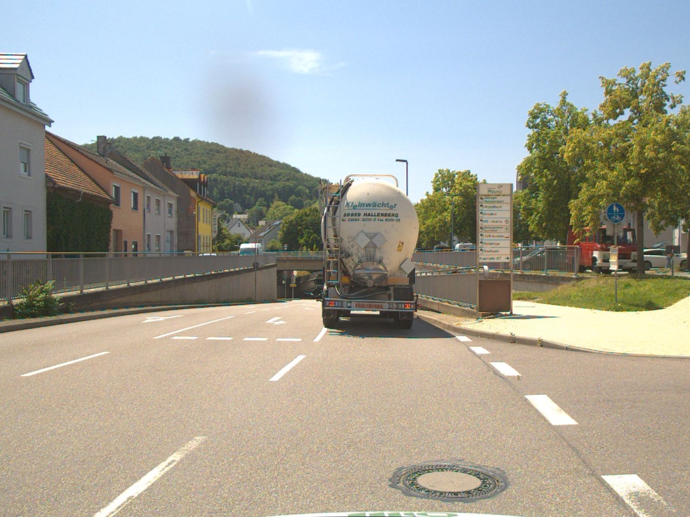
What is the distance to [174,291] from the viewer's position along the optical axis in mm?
35400

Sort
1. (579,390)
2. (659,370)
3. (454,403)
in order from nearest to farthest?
(454,403), (579,390), (659,370)

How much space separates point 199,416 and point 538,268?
93.7 feet

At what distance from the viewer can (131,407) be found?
7286mm

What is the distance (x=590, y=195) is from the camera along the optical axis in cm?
2953

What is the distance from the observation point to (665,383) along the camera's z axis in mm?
8313

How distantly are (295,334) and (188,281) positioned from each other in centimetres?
2237

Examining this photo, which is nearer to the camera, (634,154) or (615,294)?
(615,294)

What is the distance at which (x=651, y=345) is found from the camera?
12.7m

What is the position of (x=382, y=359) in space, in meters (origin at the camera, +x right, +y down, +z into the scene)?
(0.62, 1.58, 11.47)

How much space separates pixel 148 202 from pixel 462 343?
4723 centimetres

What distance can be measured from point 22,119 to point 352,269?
22522mm

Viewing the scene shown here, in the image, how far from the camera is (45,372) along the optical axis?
32.2 feet

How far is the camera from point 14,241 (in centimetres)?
3171

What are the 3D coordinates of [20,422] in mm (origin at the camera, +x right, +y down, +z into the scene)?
(-3019, 1451, 6585)

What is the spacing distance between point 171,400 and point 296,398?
1.37m

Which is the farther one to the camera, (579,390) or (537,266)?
(537,266)

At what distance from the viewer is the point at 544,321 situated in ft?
57.1

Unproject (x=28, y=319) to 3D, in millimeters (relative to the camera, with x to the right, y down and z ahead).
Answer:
(-8412, 1545, 18799)

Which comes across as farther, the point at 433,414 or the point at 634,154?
the point at 634,154

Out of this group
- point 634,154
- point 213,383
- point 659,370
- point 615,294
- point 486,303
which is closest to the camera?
point 213,383

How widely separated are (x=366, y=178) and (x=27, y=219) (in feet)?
74.1

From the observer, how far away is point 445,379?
906 cm
